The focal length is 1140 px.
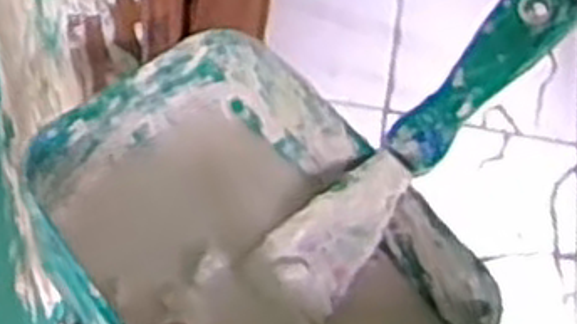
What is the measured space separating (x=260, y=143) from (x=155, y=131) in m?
0.053

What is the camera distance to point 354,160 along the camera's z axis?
527mm

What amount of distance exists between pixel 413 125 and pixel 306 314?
0.325 feet

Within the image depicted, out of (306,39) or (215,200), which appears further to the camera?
(306,39)

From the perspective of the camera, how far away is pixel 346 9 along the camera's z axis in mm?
2030

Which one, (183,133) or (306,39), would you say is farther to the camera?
(306,39)

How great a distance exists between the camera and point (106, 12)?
0.539 m

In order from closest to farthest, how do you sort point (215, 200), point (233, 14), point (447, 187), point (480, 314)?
1. point (480, 314)
2. point (215, 200)
3. point (233, 14)
4. point (447, 187)

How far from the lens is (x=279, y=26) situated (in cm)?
199.7

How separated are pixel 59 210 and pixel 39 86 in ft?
0.264

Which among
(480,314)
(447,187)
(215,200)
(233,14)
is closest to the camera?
(480,314)

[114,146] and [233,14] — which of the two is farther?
[233,14]

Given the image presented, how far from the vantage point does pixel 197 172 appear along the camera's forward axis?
0.559 meters

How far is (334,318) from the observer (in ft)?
1.692

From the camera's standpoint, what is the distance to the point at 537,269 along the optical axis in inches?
70.91

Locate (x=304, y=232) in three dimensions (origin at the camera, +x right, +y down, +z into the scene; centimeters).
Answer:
(0.7, 3.2, 52.5)

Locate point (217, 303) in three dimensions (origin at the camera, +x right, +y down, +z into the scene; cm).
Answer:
(-3.3, 6.5, 52.0)

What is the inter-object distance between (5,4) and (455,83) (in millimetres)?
198

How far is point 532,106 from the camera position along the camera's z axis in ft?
6.190

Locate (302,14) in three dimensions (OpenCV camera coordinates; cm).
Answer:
(2.4, -25.9, 200.6)

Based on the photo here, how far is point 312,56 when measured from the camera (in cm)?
194.9

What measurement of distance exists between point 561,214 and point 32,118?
4.480 ft

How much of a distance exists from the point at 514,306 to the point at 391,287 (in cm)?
129.1
